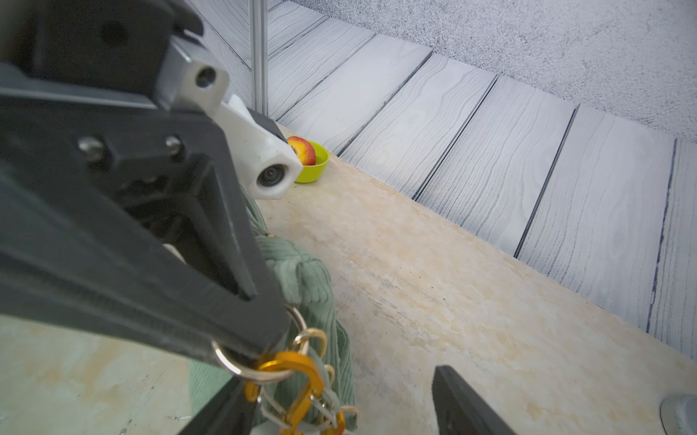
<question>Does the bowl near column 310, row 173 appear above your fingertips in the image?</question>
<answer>yes</answer>
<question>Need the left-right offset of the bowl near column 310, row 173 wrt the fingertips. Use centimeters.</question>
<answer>6.5 left</answer>
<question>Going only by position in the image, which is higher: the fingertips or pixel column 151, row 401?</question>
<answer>the fingertips</answer>
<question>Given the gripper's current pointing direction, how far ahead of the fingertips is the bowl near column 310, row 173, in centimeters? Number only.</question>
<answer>37.7</answer>
